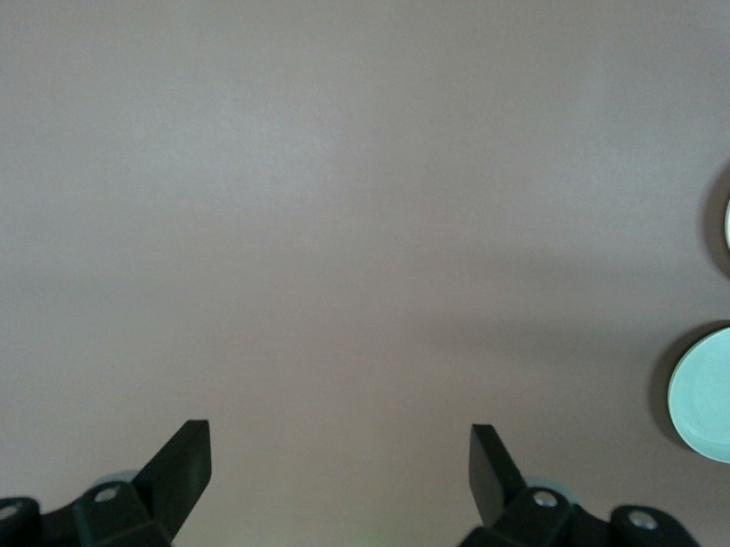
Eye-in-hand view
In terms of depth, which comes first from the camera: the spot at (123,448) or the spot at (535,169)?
spot at (535,169)
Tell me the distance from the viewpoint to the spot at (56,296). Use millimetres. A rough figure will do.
638
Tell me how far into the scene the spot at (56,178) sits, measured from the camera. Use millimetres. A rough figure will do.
606
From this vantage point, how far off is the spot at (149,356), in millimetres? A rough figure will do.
647
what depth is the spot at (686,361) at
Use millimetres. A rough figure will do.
587
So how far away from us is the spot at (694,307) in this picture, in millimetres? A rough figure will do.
590
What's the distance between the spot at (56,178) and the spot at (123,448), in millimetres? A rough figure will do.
411
